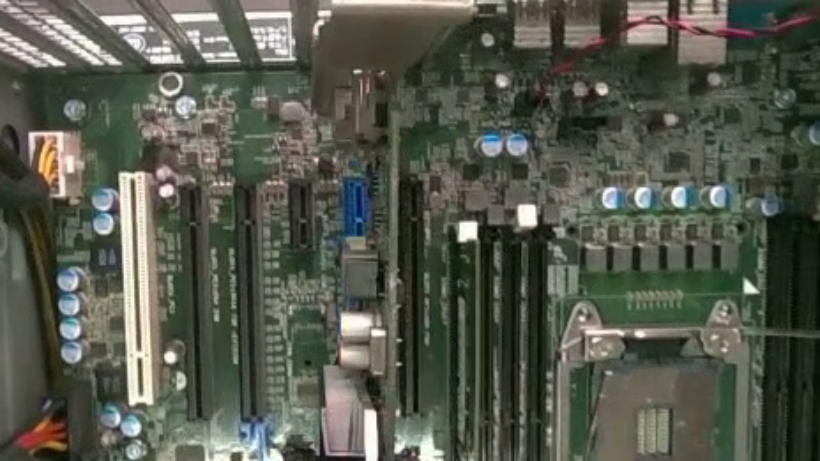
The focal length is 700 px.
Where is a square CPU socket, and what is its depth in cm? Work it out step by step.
Pixel: (658, 408)
Opposite edges: (596, 433), (716, 433)
Size in pixels = 716 - 596 = 120 px
True size ≈ 4.7 cm
Depth = focal length * true size / size in pixels = 700 * 4.7 / 120 = 27.4 cm
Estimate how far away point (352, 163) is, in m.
0.264
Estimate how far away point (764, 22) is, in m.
0.258
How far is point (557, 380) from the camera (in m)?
0.270
